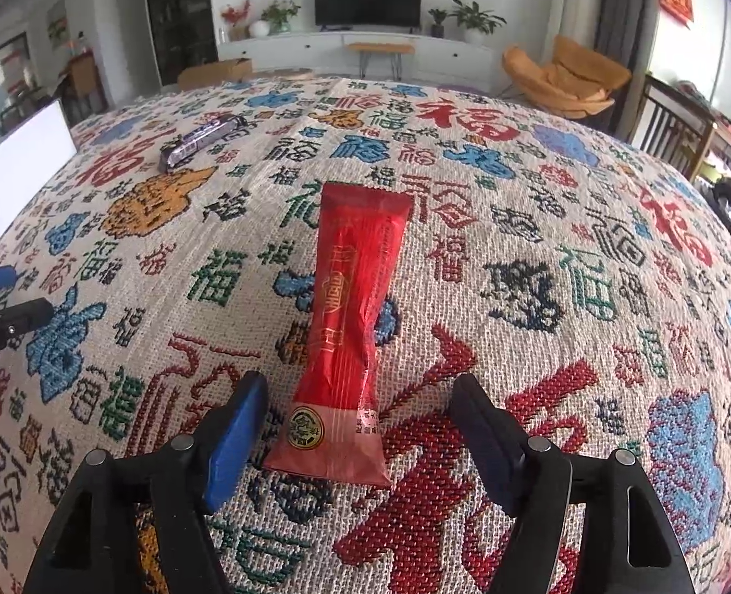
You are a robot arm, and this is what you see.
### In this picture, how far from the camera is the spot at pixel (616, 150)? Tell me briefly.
About 321 mm.

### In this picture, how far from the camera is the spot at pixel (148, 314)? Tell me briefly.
About 137 mm.

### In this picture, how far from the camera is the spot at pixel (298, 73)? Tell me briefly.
About 2045 mm.

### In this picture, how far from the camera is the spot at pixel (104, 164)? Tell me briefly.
About 257 mm.

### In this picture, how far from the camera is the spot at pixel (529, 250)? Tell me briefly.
About 167 mm.

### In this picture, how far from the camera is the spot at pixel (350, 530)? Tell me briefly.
About 87 mm.

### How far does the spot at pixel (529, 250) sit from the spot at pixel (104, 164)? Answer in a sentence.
I get 423 mm.

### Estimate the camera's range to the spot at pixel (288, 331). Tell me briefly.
135 mm from the camera.

